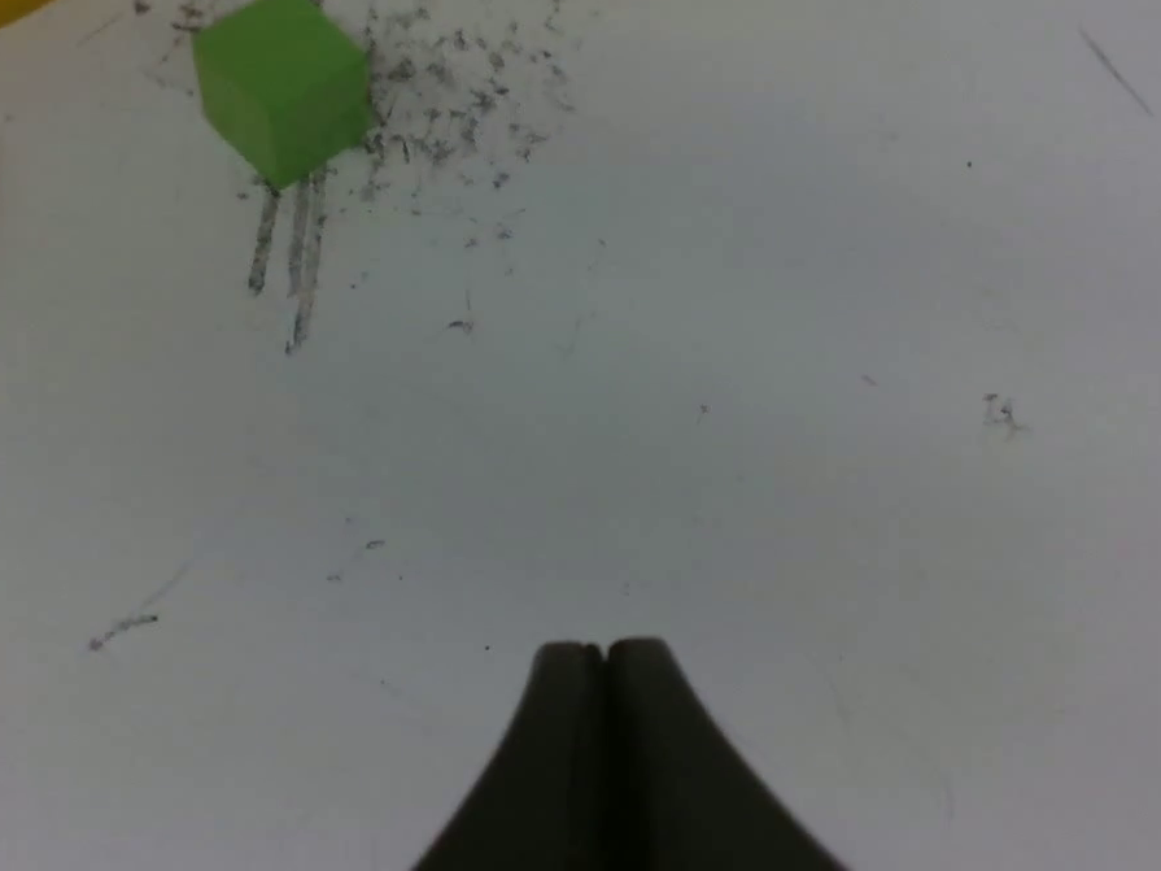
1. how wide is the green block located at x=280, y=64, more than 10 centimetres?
no
